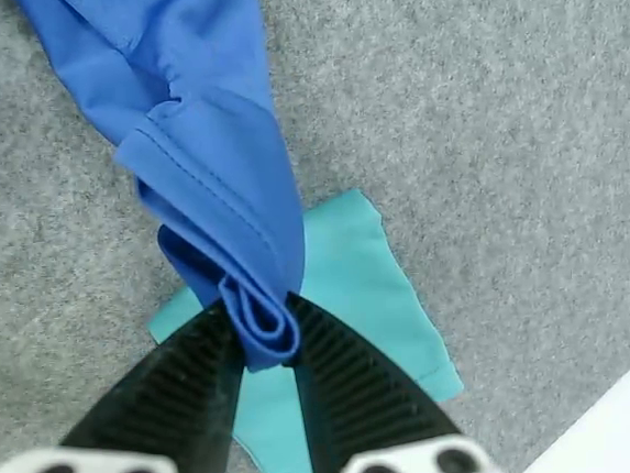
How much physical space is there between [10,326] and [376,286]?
0.668ft

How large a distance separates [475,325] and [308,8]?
0.26 m

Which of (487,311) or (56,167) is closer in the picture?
(56,167)

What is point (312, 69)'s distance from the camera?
0.27 metres

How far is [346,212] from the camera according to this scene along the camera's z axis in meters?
0.29

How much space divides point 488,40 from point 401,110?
0.231ft

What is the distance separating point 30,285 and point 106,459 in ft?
0.69

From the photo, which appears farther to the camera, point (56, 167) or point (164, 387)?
point (56, 167)

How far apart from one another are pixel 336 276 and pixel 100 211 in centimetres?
13.7

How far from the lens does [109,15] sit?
0.20 meters

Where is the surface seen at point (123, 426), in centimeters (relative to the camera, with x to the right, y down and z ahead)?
(-3.3, 3.3, 8.5)

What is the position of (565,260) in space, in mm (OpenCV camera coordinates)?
(198, 19, 400)

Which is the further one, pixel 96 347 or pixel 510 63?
pixel 510 63

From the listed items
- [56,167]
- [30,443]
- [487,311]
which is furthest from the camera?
[487,311]

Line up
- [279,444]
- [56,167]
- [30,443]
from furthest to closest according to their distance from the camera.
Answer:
[279,444] → [30,443] → [56,167]

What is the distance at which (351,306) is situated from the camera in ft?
1.02

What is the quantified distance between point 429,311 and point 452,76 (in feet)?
0.53

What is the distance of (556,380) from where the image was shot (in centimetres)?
44.7

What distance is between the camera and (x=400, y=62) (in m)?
0.29

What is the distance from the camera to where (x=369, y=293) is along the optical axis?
314 millimetres

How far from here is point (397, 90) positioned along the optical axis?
29.8 centimetres

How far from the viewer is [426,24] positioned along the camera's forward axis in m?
0.29

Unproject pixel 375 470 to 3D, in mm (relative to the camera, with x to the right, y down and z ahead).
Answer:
(9, 36, 78)
